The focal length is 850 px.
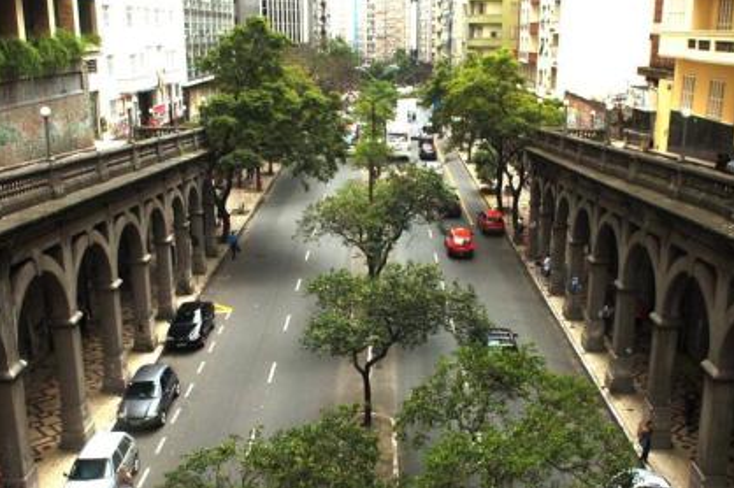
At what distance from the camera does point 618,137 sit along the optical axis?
2367 inches

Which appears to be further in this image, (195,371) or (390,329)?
(195,371)

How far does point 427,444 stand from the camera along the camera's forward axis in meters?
29.5

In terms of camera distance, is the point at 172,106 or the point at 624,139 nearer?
the point at 624,139

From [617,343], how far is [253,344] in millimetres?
16968

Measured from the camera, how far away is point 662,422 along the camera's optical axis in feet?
97.9

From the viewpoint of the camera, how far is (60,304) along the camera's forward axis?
2934 cm

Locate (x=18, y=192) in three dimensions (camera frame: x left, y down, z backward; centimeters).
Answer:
(1085, -160, -2686)

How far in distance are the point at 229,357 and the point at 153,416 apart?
816cm

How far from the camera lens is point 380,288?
28.8 meters

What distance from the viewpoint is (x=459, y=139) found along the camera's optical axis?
6331 centimetres

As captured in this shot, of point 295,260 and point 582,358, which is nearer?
point 582,358

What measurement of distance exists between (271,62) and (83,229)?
87.1ft

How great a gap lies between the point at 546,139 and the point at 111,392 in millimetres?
30411

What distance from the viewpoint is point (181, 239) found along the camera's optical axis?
4805 cm

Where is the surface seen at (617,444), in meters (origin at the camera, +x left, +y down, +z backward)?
(-5.00, 4.02, -16.70)

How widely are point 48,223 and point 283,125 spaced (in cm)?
2754

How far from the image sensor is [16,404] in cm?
2481

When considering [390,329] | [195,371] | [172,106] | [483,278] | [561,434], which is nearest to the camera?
[561,434]

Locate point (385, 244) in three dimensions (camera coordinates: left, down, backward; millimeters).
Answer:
(-914, 55, -41856)

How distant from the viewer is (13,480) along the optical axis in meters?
24.9

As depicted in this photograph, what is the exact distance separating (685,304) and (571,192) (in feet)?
27.0

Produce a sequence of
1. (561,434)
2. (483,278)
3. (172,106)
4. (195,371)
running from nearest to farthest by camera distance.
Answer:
(561,434)
(195,371)
(483,278)
(172,106)
